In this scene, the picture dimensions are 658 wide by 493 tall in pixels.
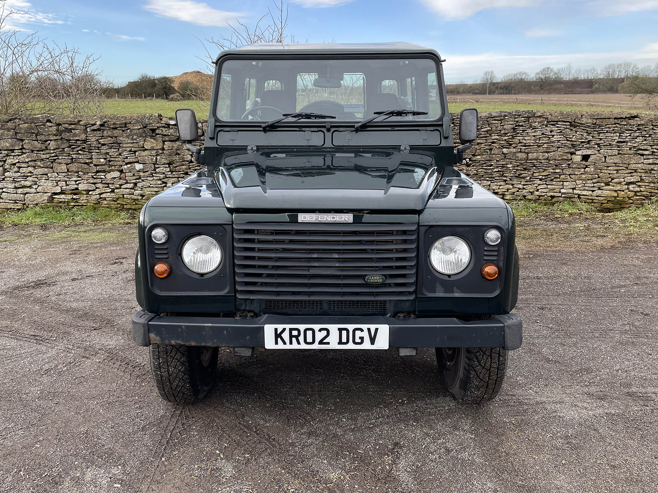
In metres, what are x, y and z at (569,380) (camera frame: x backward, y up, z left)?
(-3.39, -0.83, -1.49)

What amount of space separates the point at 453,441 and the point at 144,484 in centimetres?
145

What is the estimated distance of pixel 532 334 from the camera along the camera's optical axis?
13.7 feet

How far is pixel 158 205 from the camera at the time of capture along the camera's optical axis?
2.51 metres

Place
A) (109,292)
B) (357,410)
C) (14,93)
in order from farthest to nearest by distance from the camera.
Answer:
1. (14,93)
2. (109,292)
3. (357,410)

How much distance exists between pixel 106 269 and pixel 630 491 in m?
5.50

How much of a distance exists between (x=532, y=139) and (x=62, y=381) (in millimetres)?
8905

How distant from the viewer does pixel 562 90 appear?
151ft

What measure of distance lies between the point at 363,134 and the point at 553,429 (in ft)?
6.65

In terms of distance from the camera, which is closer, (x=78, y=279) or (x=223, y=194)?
(x=223, y=194)

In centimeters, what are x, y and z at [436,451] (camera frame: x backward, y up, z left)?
(-260, -97, -51)

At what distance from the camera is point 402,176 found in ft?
9.30

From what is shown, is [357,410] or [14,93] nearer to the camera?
[357,410]

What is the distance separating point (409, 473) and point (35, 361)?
266 cm

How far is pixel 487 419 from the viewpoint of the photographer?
2.89 metres

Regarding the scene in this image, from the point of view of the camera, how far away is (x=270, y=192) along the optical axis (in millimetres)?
2511

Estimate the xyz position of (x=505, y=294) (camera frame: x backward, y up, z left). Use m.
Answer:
(-2.51, -0.22, -0.81)

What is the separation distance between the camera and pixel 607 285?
18.1 feet

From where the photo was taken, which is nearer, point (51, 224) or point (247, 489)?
point (247, 489)

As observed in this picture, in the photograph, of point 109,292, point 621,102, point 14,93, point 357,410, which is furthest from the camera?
point 621,102

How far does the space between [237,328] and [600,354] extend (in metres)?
2.67

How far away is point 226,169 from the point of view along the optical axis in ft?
10.4

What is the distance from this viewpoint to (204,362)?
3185mm
